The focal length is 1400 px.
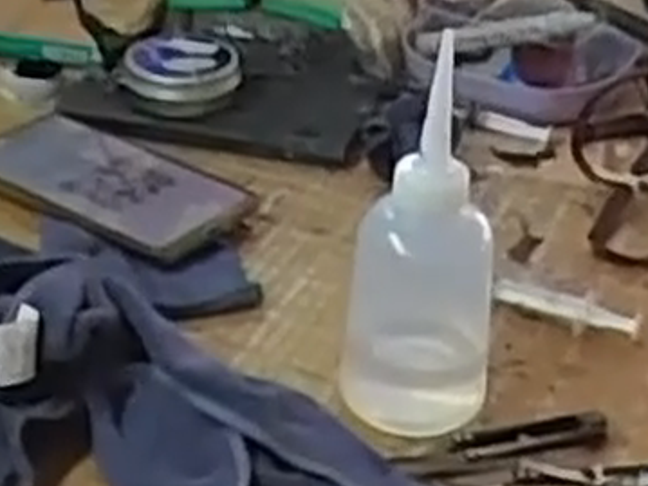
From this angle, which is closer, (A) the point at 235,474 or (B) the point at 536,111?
(A) the point at 235,474

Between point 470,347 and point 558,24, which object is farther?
point 558,24

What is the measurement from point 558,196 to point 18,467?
0.363m

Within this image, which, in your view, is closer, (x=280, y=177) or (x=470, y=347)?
(x=470, y=347)

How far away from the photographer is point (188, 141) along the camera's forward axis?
82.1cm

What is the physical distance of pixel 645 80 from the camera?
2.784ft

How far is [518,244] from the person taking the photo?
0.746 metres

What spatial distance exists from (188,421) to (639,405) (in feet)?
0.677

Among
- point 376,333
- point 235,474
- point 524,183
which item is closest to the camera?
point 235,474

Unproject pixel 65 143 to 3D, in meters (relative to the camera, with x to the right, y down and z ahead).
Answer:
(-0.146, -0.056, 0.795)

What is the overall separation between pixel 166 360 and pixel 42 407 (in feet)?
0.185

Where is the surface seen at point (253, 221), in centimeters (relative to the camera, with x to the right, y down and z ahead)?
(-3.7, -1.1, 74.2)

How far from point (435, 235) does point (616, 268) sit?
0.181 m

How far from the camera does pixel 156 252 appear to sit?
711 millimetres

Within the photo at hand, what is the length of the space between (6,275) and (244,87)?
0.931 ft

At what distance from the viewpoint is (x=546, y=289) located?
70.3 centimetres

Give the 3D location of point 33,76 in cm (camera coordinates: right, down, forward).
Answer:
(-18.1, -10.3, 88.1)

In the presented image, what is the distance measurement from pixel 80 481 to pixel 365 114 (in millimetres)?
335

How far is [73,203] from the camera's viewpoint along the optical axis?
74.2 centimetres

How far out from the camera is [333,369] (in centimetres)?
64.8

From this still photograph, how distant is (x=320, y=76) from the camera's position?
88.3 centimetres

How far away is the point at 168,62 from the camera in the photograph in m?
0.841

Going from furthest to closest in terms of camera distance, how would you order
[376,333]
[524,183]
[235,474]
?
1. [524,183]
2. [376,333]
3. [235,474]
